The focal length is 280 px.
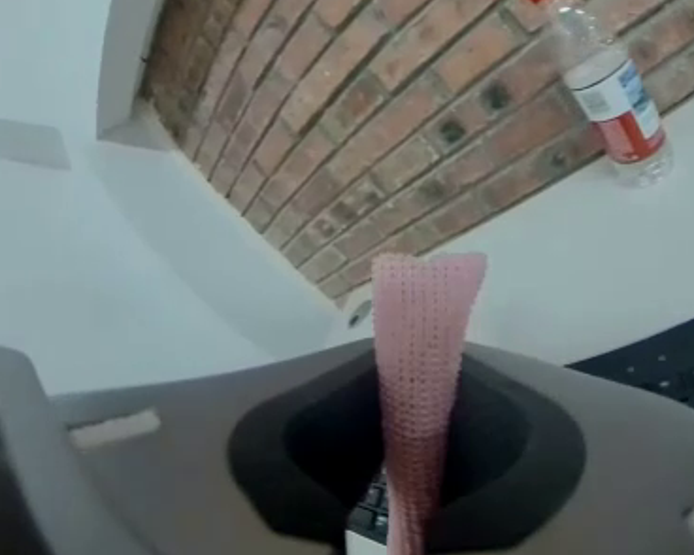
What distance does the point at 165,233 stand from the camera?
0.601 m

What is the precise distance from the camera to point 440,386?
0.273 feet

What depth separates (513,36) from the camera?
0.695ft

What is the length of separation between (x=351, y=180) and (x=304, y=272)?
0.319m

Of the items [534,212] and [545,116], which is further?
[534,212]

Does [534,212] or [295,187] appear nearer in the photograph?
[534,212]

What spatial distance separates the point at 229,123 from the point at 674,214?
0.686m

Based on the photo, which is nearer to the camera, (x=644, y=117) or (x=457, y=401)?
(x=457, y=401)

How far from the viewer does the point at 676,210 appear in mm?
138

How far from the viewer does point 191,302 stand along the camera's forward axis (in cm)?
60.6

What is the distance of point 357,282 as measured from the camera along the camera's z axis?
657 millimetres

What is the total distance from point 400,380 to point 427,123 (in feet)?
1.187

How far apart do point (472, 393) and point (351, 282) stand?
586 mm

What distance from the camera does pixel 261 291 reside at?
27.12 inches

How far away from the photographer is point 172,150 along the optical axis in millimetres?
632

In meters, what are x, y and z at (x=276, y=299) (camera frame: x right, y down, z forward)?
(-0.167, 0.053, 0.703)

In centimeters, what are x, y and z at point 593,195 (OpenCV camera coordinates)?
(27.7, -8.0, 23.7)

